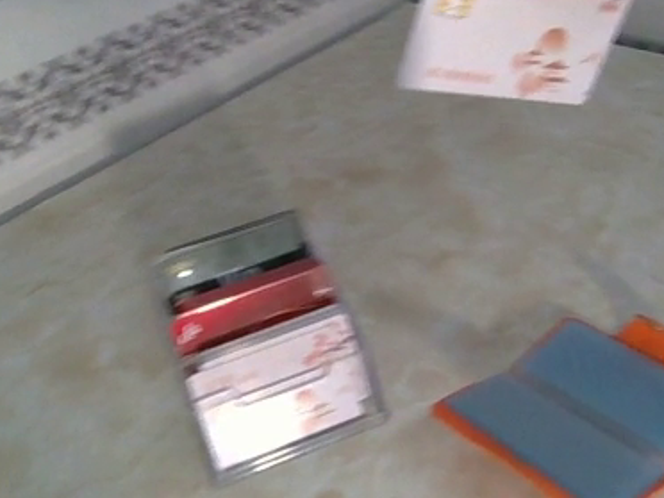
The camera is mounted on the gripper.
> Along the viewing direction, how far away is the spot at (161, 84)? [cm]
73.0 centimeters.
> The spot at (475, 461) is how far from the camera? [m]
0.378 meters.
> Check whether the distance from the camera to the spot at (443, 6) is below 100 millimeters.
No.
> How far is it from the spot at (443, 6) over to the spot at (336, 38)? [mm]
716 millimeters.
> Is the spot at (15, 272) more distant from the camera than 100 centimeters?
No.
